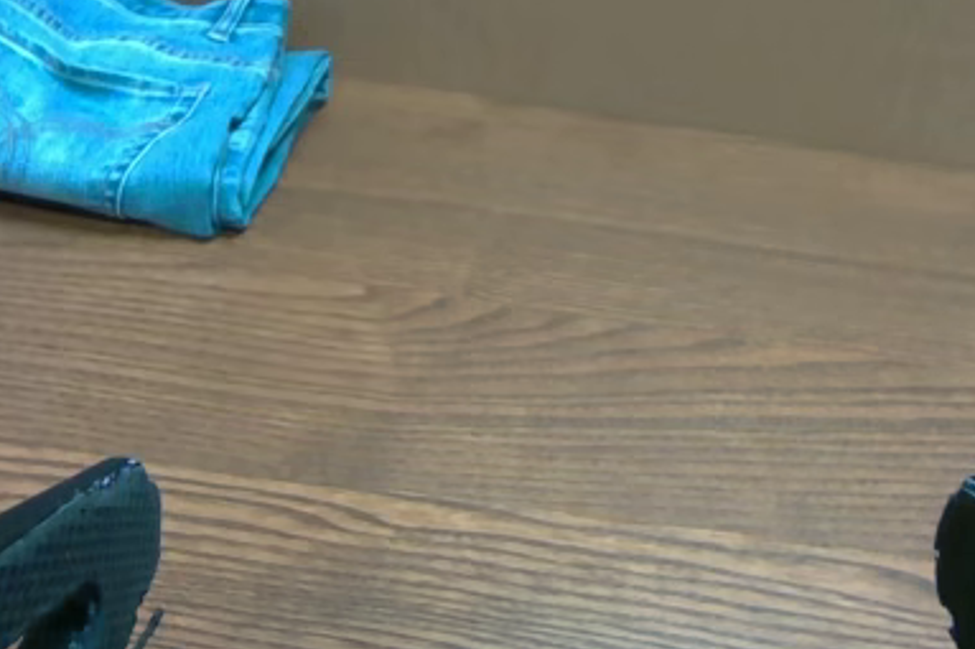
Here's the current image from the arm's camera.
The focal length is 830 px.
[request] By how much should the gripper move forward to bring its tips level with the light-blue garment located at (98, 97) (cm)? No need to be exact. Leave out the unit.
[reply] 36
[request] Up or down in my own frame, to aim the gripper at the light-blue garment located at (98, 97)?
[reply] down
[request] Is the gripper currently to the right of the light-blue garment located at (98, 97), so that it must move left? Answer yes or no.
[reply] yes
